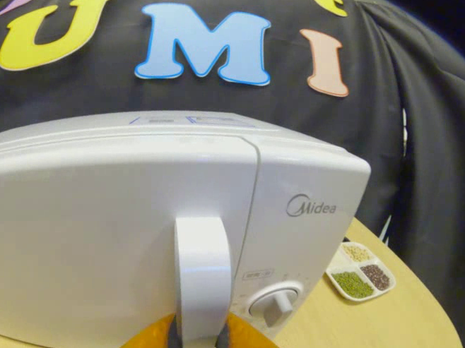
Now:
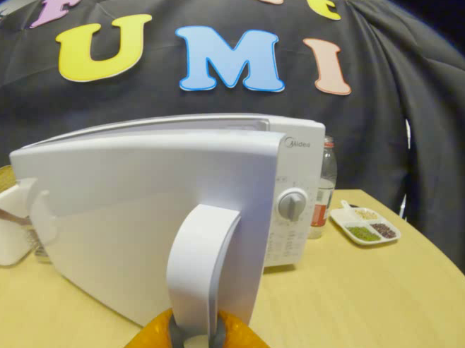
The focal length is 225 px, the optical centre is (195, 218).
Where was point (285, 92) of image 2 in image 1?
[270, 87]
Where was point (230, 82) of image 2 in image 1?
[201, 70]
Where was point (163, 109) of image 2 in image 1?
[113, 102]
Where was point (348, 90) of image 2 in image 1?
[345, 91]
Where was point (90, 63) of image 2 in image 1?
[31, 48]
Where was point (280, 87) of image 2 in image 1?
[264, 80]
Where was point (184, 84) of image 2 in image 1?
[140, 70]
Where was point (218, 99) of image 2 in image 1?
[183, 90]
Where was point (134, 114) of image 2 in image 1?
[76, 109]
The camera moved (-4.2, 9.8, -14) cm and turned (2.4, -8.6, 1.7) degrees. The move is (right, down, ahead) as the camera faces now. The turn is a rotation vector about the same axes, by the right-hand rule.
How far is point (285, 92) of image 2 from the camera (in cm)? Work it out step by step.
Same point in image 1: (270, 87)
Lens distortion: too large to triangulate
Estimated depth ≈ 63.4 cm
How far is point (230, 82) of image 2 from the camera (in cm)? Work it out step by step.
Same point in image 1: (201, 70)
Lens distortion: too large to triangulate
Estimated depth ≈ 62.0 cm
